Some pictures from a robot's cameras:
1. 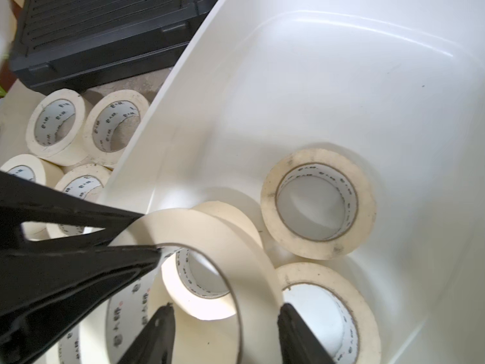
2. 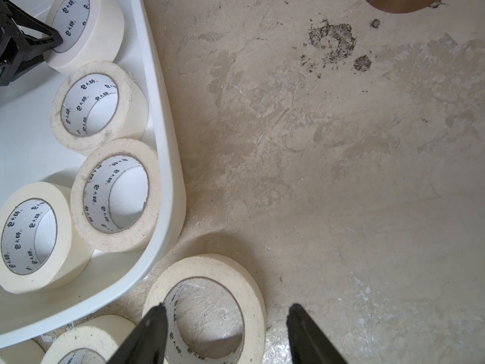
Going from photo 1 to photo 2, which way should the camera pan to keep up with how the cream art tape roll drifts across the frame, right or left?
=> left
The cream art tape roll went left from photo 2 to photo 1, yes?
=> no
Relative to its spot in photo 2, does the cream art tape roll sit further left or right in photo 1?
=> right
